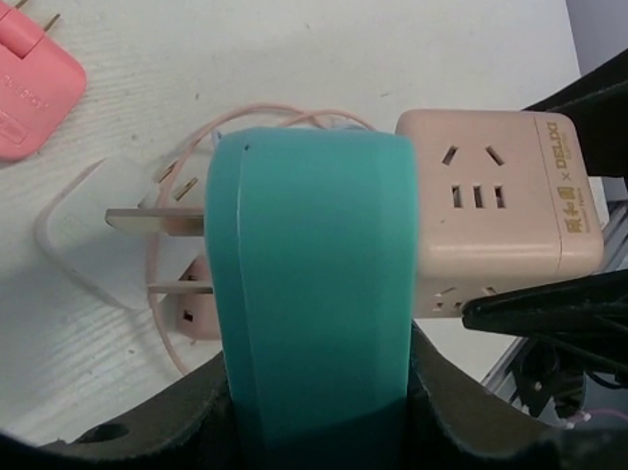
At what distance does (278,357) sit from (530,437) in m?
0.045

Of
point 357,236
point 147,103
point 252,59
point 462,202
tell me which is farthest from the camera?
point 252,59

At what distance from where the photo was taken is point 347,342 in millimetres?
93

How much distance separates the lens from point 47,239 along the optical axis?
23.4cm

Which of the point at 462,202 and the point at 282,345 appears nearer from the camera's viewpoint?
the point at 282,345

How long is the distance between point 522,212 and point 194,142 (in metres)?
0.195

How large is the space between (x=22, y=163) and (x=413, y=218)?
0.212 m

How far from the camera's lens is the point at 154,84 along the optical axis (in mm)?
279

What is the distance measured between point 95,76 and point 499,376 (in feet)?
1.385

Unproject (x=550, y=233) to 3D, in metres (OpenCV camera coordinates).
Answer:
(0.066, 0.000, 0.141)

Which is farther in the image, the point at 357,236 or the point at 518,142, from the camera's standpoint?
the point at 518,142

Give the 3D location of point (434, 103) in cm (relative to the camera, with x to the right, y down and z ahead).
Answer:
(10.3, -11.3, 43.9)

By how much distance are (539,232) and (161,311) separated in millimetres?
200

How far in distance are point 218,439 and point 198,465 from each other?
10 millimetres

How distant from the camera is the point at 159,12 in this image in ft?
0.925

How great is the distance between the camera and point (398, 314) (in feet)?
0.301

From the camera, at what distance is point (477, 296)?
160 mm

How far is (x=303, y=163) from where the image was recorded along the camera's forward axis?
8.8 centimetres

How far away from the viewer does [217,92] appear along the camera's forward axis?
0.994 ft

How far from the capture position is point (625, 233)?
72.8 cm

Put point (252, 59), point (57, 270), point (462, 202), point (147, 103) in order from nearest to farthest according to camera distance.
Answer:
point (462, 202)
point (57, 270)
point (147, 103)
point (252, 59)

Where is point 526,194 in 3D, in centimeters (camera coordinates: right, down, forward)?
(6.1, -1.2, 14.6)

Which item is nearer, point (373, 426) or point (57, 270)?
point (373, 426)
